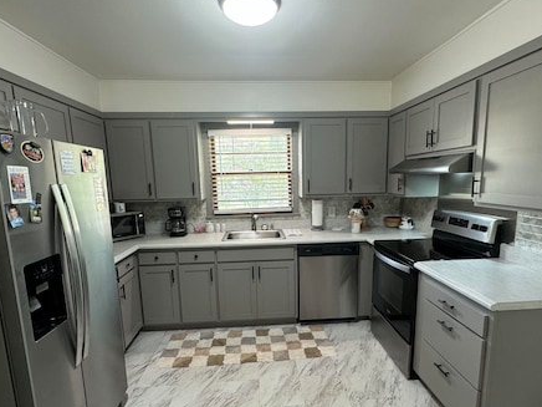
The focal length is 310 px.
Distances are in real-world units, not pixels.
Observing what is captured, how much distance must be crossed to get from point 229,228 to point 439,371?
2567 mm

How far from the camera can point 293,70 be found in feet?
10.3

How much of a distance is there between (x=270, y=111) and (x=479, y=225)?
228cm

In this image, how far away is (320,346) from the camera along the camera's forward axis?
2.72 m

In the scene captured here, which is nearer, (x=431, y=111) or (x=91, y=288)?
(x=91, y=288)

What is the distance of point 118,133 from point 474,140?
3.24 m

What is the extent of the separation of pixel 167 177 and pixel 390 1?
252cm

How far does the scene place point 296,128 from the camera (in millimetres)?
3754

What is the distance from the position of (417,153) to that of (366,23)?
1.23 metres

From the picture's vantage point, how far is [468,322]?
1.60 metres

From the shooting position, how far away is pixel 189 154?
339 cm

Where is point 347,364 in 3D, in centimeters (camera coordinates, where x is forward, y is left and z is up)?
(244, -65, -136)

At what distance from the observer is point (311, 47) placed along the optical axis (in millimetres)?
2621

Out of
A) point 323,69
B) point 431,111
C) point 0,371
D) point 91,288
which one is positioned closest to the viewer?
point 0,371

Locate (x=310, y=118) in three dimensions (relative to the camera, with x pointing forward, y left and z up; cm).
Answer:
(343, -44, 90)

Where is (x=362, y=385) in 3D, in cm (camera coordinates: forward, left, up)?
(217, -69, -138)

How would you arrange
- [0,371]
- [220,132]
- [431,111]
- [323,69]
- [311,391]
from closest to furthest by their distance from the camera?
1. [0,371]
2. [311,391]
3. [431,111]
4. [323,69]
5. [220,132]

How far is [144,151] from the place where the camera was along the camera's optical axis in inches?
133

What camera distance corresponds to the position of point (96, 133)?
3.19 m

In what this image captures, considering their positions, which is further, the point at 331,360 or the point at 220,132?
the point at 220,132

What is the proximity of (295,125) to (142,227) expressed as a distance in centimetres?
212

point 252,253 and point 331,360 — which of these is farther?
point 252,253

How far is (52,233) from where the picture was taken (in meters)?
1.45
